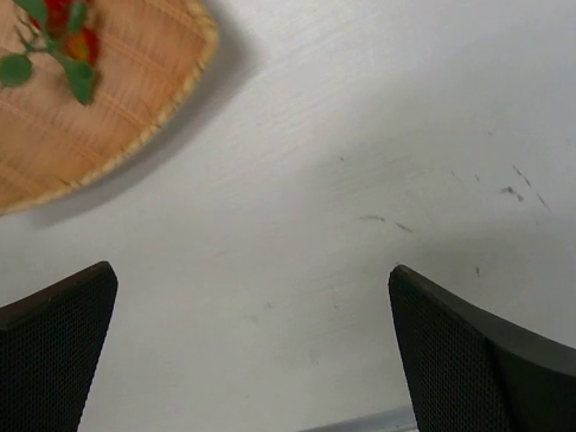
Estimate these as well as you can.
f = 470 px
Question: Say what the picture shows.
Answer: A woven tan basket or tray holding something red with green leaf-like pieces sits at the upper left of a scuffed pale surface, with two dark textured gripper fingers at the lower edges.

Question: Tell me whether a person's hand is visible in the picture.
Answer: No, there is no person's hand visible.

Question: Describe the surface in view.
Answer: It is a pale, whitish-grey flat surface with small dark scuff marks.

Question: How far from the camera would you say the point at 484,113 is?
Answer: That's 285 mm.

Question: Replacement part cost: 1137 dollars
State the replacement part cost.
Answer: The replacement part cost is 1137 dollars.

Question: camera to the point @ 20,131 distance pls
Answer: The camera is 333 mm from the point @ 20,131.

Question: How much depth separates the point at 441,302 from the point at 398,156?
Answer: 190 mm more distance.

